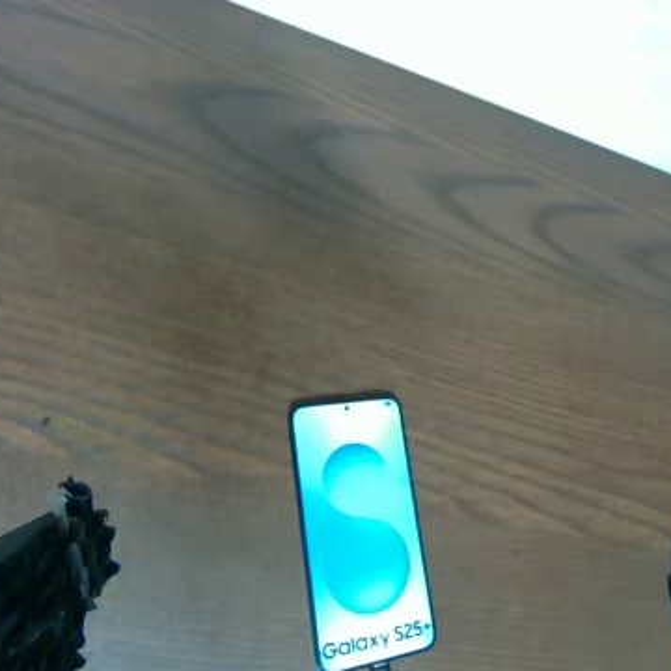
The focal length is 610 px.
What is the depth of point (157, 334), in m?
0.37
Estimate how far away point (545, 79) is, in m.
0.50
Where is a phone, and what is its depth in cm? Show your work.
Location: (358, 509)
Opposite edges: (303, 536), (418, 521)
Apparent span = √((418 − 303)² + (536 − 521)²) = 116 px
True span ≈ 7.4 cm
Distance from the camera = focal length × true span / apparent span = 610 × 7.4 / 116 = 38.9 cm
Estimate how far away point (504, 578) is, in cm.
40.6
